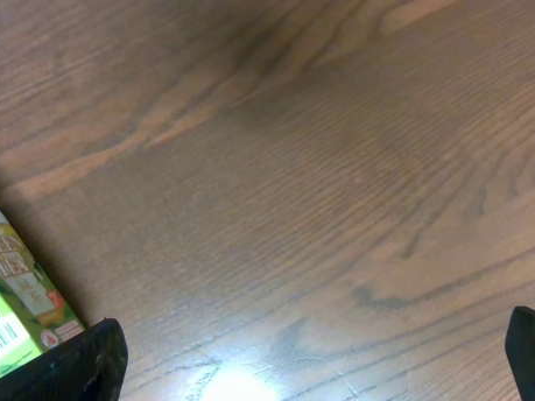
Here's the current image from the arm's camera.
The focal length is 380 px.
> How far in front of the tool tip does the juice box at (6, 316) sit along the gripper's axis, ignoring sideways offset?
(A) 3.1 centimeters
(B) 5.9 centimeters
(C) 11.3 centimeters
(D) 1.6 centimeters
C
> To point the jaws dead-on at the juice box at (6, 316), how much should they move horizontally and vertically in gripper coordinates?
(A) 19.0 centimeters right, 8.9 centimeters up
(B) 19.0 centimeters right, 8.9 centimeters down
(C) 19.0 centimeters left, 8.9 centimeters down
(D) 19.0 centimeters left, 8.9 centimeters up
C
